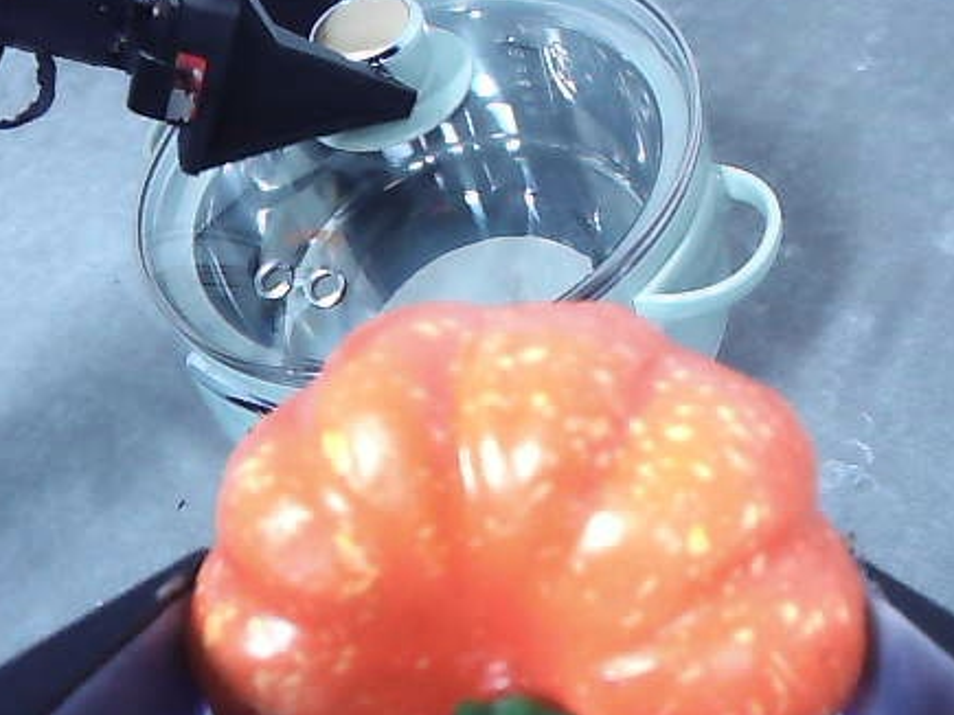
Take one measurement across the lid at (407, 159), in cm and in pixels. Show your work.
Physical size ≈ 24.3 cm
Opposite edges: (140, 235), (695, 79)
Size in pixels = sqrt((695 - 140)^2 + (235 - 79)^2) = 577 px
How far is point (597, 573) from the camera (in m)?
0.090
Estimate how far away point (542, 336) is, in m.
0.102
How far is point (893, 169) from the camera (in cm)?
52.5
